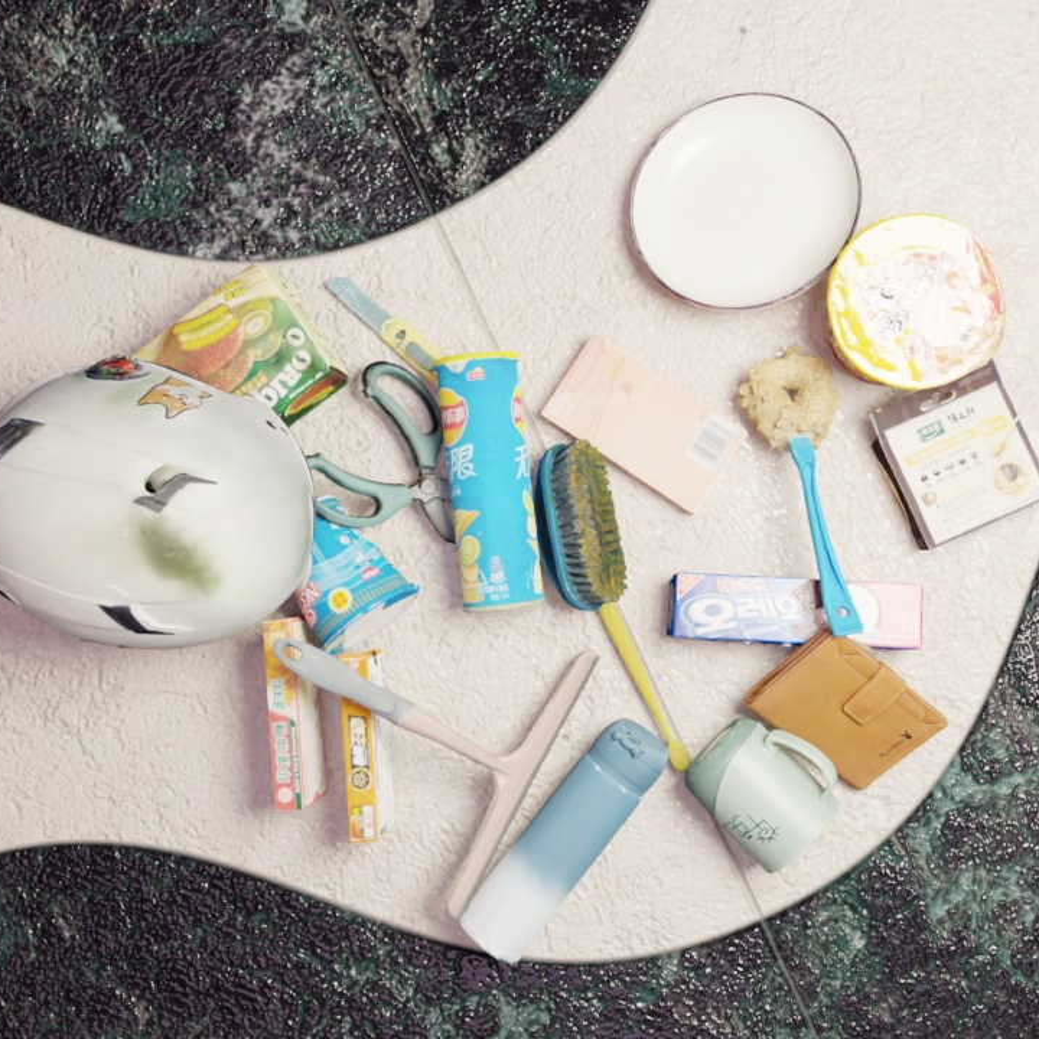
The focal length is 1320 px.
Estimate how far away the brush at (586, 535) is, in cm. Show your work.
Edges: (558, 443), (594, 611)
Physical size across the line of sight ≈ 14.3 cm
Apparent size = sqrt((594 - 558)^2 + (611 - 443)^2) = 172 px
Depth = focal length * physical size / apparent size = 1320 * 14.3 / 172 = 109.7 cm
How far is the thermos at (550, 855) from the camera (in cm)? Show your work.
Edges: (647, 731), (480, 947)
Physical size across the line of sight ≈ 22.8 cm
Apparent size = sqrt((647 - 480)^2 + (947 - 731)^2) = 273 px
Depth = focal length * physical size / apparent size = 1320 * 22.8 / 273 = 110.2 cm
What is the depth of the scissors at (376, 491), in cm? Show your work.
Edges: (379, 361), (379, 524)
Physical size across the line of sight ≈ 13.7 cm
Apparent size = 524 - 361 = 163 px
Depth = focal length * physical size / apparent size = 1320 * 13.7 / 163 = 110.9 cm
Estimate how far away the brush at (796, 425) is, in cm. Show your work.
Edges: (754, 364), (862, 632)
Physical size across the line of sight ≈ 23.5 cm
Apparent size = sqrt((862 - 754)^2 + (632 - 364)^2) = 289 px
Depth = focal length * physical size / apparent size = 1320 * 23.5 / 289 = 107.3 cm
